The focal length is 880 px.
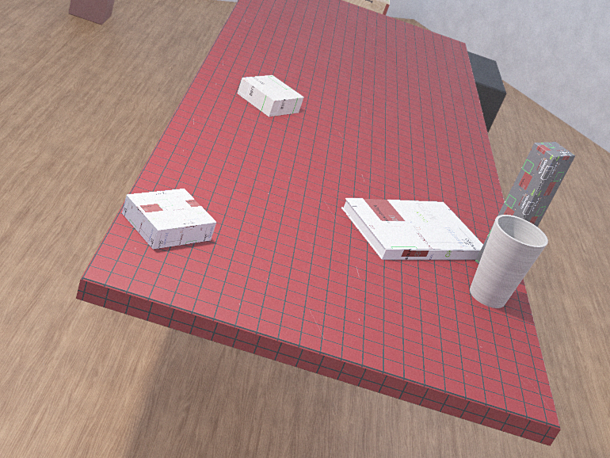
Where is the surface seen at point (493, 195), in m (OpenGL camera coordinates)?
(0.311, 0.056, -1.459)

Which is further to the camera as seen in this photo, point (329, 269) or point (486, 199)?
point (486, 199)

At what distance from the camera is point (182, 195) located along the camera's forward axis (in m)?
1.087

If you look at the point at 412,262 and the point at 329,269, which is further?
the point at 412,262

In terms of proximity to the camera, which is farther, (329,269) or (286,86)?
(286,86)

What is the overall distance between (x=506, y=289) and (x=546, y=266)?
1765 millimetres

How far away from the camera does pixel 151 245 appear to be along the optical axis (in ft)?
3.345

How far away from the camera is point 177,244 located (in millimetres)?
1040

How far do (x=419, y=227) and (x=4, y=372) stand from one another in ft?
3.017

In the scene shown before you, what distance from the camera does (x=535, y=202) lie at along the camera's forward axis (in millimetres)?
1169

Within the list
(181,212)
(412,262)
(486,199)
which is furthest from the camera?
(486,199)

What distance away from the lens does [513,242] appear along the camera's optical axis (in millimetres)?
1094

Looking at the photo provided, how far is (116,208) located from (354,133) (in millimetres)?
1014

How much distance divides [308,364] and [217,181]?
343 millimetres

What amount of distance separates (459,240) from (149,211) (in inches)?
17.87

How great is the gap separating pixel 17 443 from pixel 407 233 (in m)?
0.837

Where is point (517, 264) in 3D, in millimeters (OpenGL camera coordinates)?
(267, -44, -1109)

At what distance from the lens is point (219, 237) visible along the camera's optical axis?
1.086 meters

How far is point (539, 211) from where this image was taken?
3.906 feet

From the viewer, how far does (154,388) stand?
1.801 metres

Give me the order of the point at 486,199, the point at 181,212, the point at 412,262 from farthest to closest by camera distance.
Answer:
the point at 486,199
the point at 412,262
the point at 181,212

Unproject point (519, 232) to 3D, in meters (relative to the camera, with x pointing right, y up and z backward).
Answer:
(0.280, -0.005, -1.156)

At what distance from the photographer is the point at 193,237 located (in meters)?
1.051
